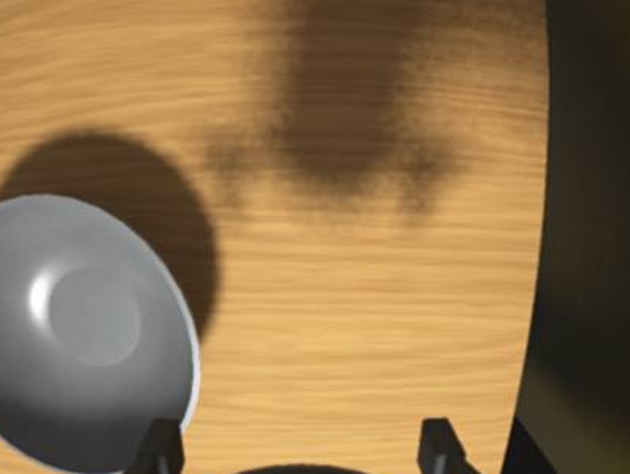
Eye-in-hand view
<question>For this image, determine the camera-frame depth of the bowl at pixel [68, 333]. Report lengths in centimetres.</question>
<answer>~26 cm</answer>
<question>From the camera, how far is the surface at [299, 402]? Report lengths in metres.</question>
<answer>~0.27 m</answer>
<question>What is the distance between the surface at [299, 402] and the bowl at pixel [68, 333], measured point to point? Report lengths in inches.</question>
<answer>~6 in</answer>
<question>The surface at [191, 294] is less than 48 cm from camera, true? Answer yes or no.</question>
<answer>Yes</answer>
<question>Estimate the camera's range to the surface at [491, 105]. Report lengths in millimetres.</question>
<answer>~244 mm</answer>
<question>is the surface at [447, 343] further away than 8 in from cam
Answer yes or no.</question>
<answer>Yes</answer>
